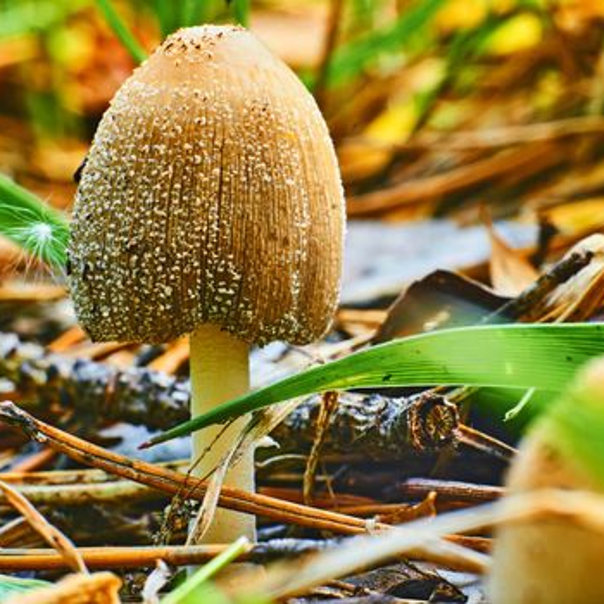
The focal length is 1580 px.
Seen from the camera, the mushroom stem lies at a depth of 16.1 centimeters.
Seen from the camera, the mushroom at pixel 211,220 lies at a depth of 14.7 centimeters.
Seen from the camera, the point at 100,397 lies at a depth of 17.8 centimeters.
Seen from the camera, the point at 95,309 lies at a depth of 15.2 centimeters.
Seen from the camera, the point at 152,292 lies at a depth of 14.8 centimeters.
